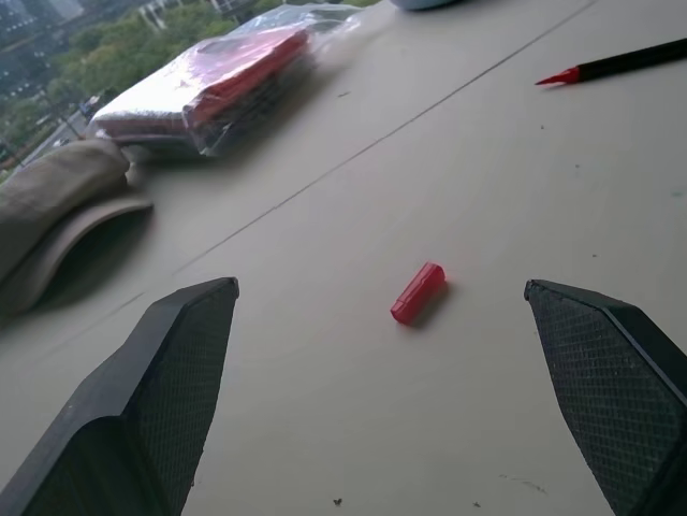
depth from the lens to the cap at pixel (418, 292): 18.6 cm
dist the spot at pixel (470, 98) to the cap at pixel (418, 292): 19.4 cm
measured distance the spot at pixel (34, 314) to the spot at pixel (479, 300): 34.1 cm
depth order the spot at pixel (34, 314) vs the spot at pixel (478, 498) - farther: the spot at pixel (34, 314)
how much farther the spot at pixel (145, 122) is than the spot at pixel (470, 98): 9.6 cm
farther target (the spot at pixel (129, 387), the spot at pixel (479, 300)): the spot at pixel (479, 300)
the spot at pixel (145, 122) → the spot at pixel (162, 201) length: 8.6 cm
